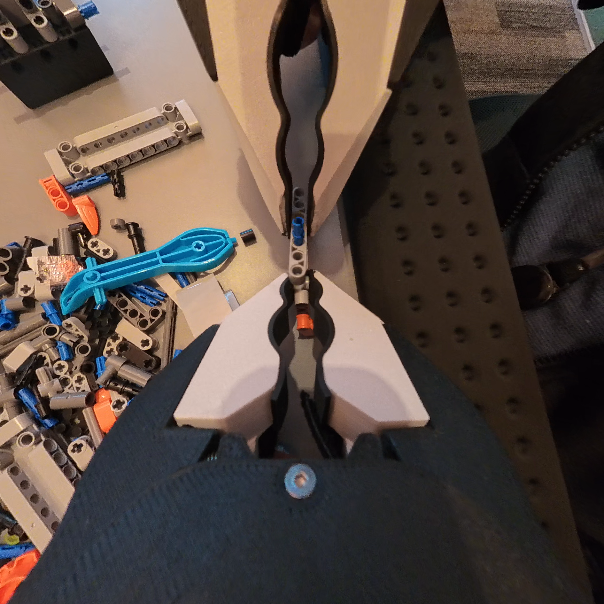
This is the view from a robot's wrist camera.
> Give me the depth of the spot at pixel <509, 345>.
~152 millimetres
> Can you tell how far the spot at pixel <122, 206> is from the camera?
~158 millimetres
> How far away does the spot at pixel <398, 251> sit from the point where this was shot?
~154 millimetres
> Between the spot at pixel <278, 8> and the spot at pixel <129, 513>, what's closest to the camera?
The spot at pixel <129, 513>
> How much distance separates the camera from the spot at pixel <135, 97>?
~170 millimetres
